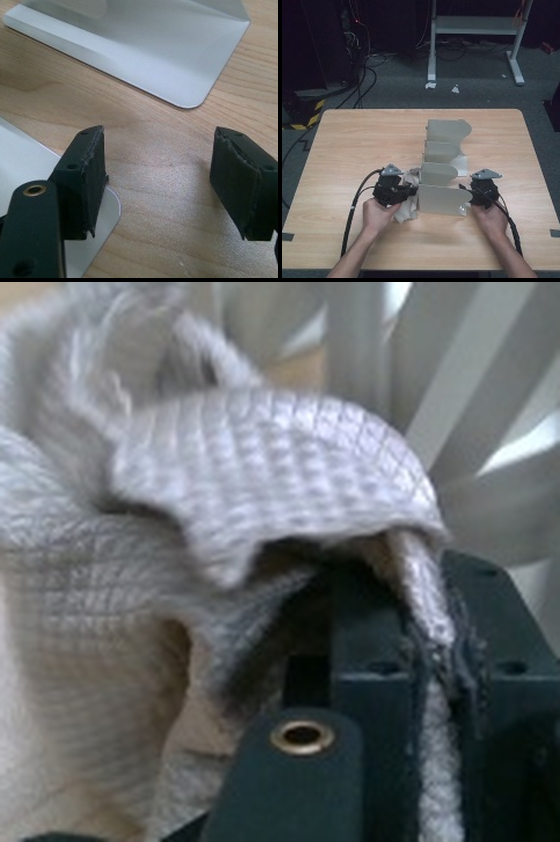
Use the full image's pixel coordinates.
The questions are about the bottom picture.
camera range to the surface at (314, 523) - 9.4 centimeters
camera-to-surface at (329, 730) distance - 7.3 centimeters
line length the surface at (276, 766) to the surface at (428, 618) - 3.1 centimeters
